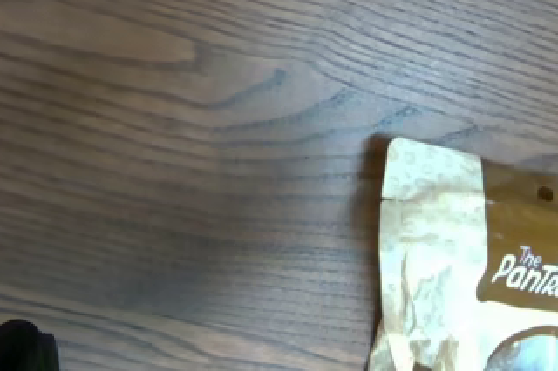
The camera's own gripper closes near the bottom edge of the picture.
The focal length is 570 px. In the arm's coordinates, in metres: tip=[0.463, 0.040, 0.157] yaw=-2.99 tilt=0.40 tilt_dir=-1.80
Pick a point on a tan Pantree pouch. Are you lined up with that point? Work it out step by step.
Tan Pantree pouch: at (522, 249)
Going straight down, the gripper lands at: (264, 200)
Offset right in the picture ≈ 0.105 m
Offset up in the picture ≈ -0.017 m
Picture right, in the arm's axes = (cos(yaw), sin(yaw)) = (cos(-2.99), sin(-2.99)) = (-0.989, -0.151)
Picture up, in the arm's axes = (-sin(yaw), cos(yaw)) = (0.151, -0.989)
Move = offset right * picture right + offset up * picture up = 0.105 * (-0.989, -0.151) + (-0.017) * (0.151, -0.989) = (-0.106, 0.001) m
Target = tip + move = (0.463, 0.040) + (-0.106, 0.001) = (0.357, 0.041) m
Length of the move = sqrt((-0.106)^2 + 0.001^2) = 0.106 m
Lined up (within 0.02 m)? 0.106 >= 0.02, so no
